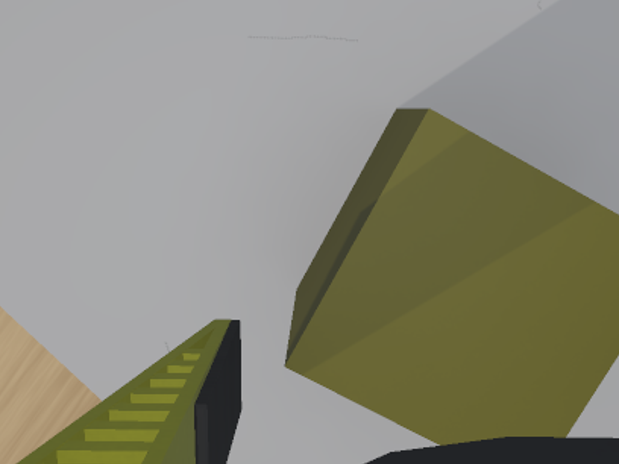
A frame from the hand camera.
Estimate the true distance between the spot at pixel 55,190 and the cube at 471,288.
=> Best guess: 10.4 centimetres.
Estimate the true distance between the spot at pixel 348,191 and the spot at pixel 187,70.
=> Best guess: 4.7 centimetres.
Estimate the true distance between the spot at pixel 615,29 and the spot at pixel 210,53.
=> Best guess: 9.5 centimetres.
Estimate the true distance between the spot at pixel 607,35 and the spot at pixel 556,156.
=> Best guess: 3.0 centimetres.
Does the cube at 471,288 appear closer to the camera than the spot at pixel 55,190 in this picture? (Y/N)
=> Y.
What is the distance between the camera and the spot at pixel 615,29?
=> The spot at pixel 615,29 sits about 15.3 centimetres away.
